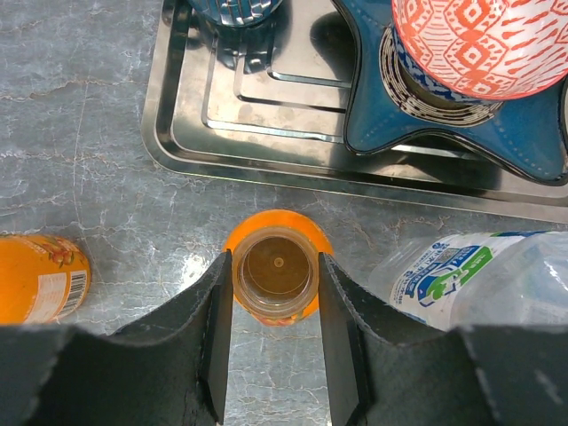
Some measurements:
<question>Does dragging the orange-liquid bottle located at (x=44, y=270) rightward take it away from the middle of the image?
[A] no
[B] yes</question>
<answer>[A]</answer>
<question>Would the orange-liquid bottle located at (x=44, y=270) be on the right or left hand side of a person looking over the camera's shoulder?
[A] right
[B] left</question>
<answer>[B]</answer>
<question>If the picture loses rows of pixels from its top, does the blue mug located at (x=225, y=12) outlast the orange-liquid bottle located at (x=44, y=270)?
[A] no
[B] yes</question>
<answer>[A]</answer>
